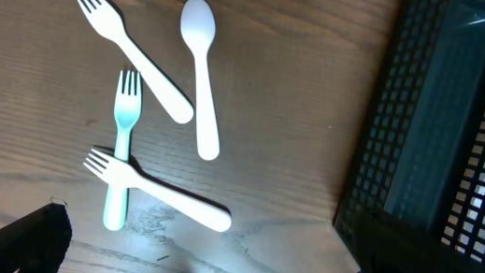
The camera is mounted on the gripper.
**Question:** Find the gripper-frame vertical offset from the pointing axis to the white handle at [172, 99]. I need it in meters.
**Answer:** down 0.048

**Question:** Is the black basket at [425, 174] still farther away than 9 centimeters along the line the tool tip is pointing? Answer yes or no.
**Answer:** Yes.

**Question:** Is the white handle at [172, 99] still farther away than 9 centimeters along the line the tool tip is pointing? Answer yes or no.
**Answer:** Yes.

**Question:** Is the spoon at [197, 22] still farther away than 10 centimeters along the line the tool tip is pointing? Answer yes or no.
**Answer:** Yes.

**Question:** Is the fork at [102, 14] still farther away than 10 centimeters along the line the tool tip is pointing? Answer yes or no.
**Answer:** Yes.

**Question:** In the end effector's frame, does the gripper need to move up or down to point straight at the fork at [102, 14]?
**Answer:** up

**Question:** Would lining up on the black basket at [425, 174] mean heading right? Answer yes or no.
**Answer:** Yes.

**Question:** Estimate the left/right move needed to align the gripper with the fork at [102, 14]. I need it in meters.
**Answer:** left 0.100

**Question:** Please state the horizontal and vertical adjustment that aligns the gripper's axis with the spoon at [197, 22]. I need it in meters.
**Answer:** left 0.009 / up 0.021

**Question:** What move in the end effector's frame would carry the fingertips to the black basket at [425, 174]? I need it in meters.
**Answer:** right 0.230 / down 0.124 / forward 0.185

